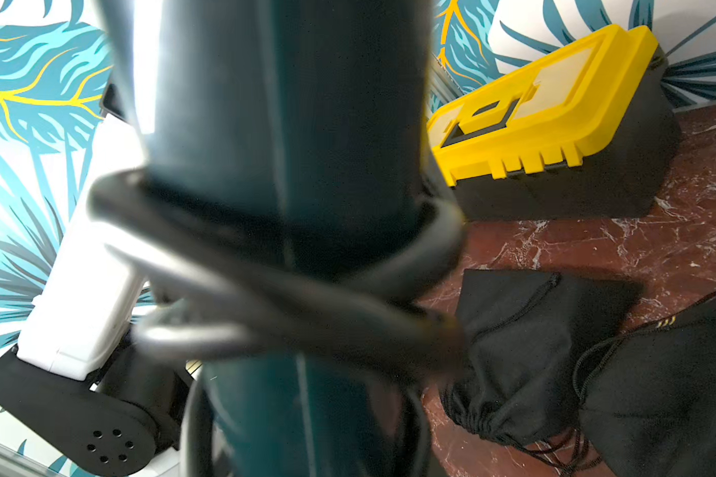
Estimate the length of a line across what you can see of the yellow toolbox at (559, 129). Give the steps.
Real size ≈ 22.5 cm
Edges: (529, 64), (601, 216)
Apparent size = √((601 - 529)² + (216 - 64)²) = 168 px
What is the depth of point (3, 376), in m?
0.229
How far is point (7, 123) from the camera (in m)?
0.523
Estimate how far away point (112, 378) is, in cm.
26.4
